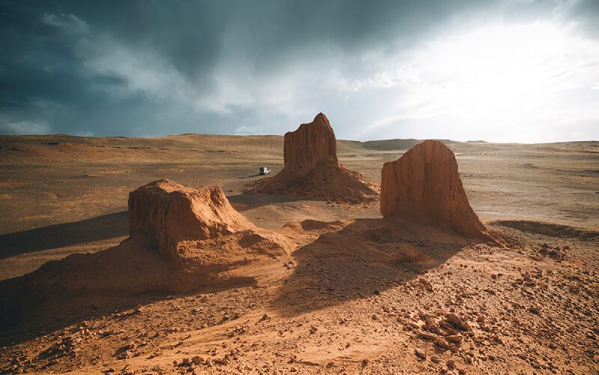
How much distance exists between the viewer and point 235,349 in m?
3.68

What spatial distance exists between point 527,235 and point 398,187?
17.6 ft

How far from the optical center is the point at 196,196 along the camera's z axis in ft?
23.1

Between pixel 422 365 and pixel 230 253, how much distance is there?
166 inches

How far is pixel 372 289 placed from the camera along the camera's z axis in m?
5.56

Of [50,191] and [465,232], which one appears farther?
[50,191]

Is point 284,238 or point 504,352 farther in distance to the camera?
point 284,238

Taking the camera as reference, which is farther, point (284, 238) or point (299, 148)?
point (299, 148)

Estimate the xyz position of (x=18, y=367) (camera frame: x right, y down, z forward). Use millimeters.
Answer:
(-3801, 2438, 3908)

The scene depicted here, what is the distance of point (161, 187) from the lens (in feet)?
23.8

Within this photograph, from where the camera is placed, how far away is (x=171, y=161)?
141ft

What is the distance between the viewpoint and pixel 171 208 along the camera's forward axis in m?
6.39

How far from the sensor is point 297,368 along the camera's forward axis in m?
3.35

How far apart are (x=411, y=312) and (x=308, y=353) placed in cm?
212

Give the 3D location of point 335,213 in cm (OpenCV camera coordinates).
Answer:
(200, 144, 1593)

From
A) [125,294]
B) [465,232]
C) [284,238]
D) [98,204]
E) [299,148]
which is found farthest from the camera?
[299,148]

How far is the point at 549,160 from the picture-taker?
146 feet

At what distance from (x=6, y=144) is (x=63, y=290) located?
161 ft

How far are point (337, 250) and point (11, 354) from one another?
6.11m

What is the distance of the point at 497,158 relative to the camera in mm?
49969

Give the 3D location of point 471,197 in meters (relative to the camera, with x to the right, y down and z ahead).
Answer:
(12.22, 0.70, 20.47)

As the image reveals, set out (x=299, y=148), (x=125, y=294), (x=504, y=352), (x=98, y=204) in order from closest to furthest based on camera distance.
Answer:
(x=504, y=352)
(x=125, y=294)
(x=98, y=204)
(x=299, y=148)

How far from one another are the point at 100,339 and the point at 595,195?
1066 inches
